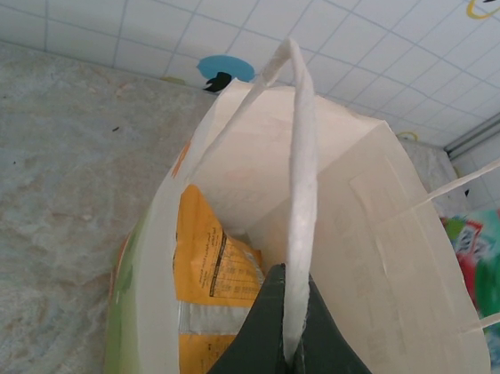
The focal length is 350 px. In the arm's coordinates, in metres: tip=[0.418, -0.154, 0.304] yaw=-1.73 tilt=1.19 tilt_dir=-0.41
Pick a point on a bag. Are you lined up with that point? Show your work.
Bag: at (386, 272)
Going straight down, the gripper lands at: (106, 373)
Offset right in the image ≈ 0.135 m
Offset up in the image ≈ 0.052 m
Image right, in the arm's axes = (cos(yaw), sin(yaw)) = (cos(-1.73), sin(-1.73)) = (-0.159, -0.987)
Image up, in the arm's axes = (-sin(yaw), cos(yaw)) = (0.987, -0.159)
Move = offset right × image right + offset up × image up = 0.135 × (-0.159, -0.987) + 0.052 × (0.987, -0.159) = (0.030, -0.142) m
Target = tip + move = (0.418, -0.154) + (0.030, -0.142) = (0.448, -0.296) m
Length of the move = √(0.030² + (-0.142)²) = 0.145 m
Lined up (within 0.02 m)? 0.145 ≥ 0.02, so no
